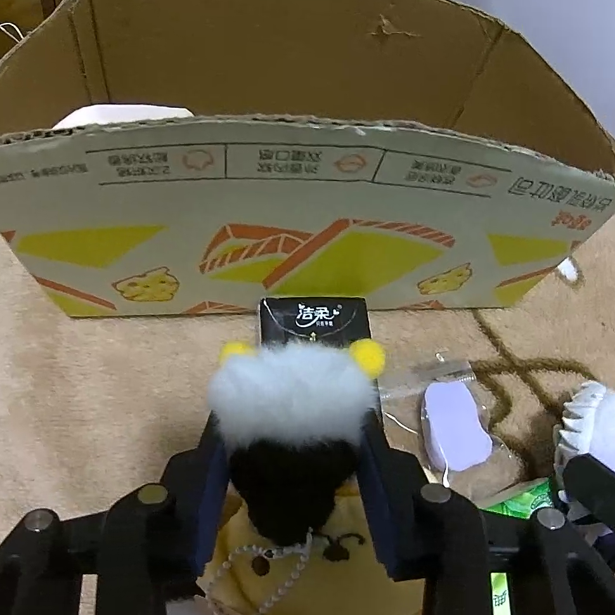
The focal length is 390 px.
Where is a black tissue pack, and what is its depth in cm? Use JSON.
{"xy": [312, 318], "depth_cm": 16.1}
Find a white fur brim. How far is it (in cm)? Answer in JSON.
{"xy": [291, 401], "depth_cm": 10.8}
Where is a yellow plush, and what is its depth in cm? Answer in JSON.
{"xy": [305, 581], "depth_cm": 10.1}
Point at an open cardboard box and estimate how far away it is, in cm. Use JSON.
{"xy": [298, 210], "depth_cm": 11.4}
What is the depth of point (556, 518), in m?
0.064
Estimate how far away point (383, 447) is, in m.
0.096
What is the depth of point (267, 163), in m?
0.094
